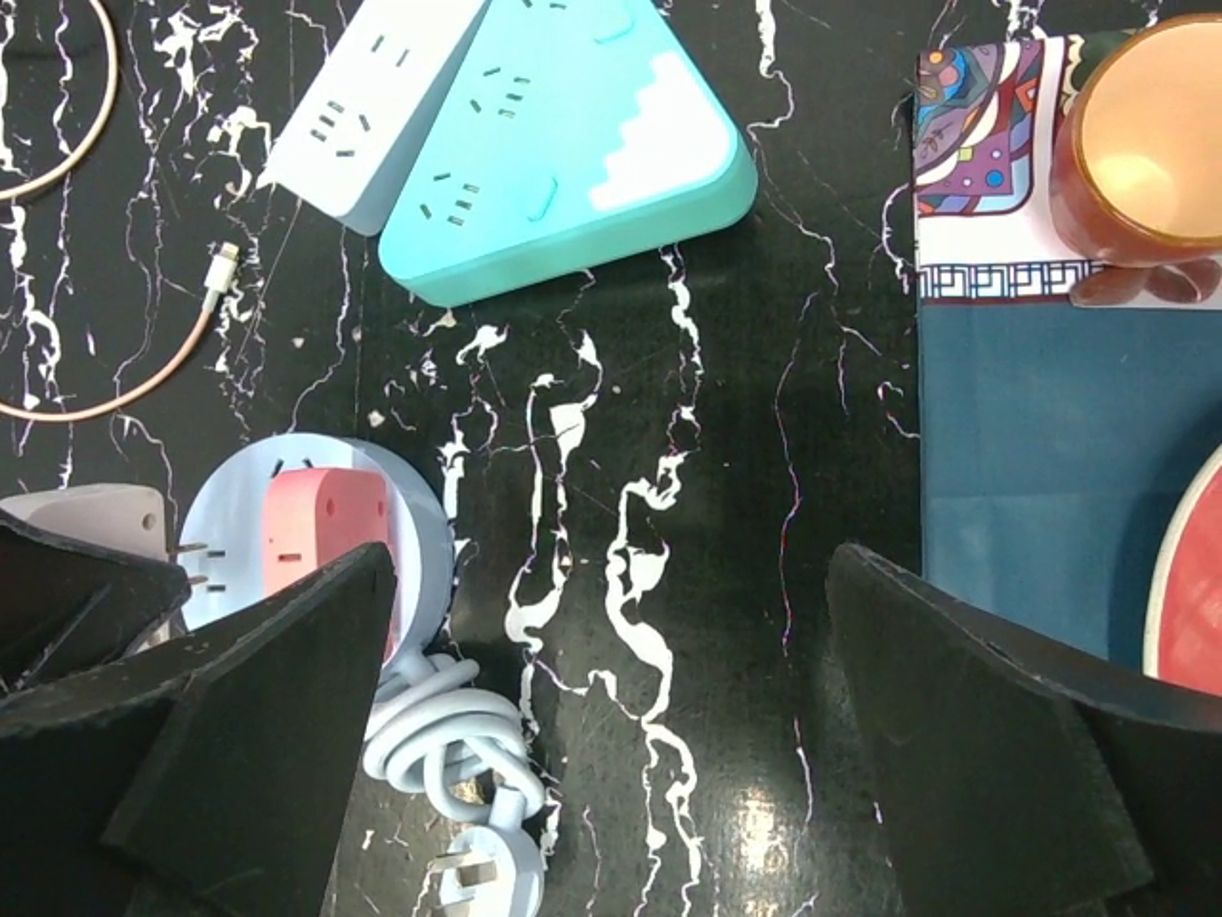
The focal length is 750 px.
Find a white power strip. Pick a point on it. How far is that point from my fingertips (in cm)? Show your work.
Where the fingertips would meet: at (609, 564), depth ≈ 14.9 cm
White power strip: at (346, 151), depth ≈ 28.1 cm
Ahead = object depth - fingertip depth = 28.1 - 14.9 = 13.2 cm
Right of the fingertips ≈ -10.1 cm
Down from the fingertips ≈ -13.9 cm
Total distance = √(ahead² + right² + down²) = √(13.2² + (-10.1)² + (-13.9)²) = 21.7 cm
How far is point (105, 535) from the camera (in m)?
0.228
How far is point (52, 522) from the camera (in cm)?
21.4
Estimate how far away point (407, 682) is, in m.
0.262
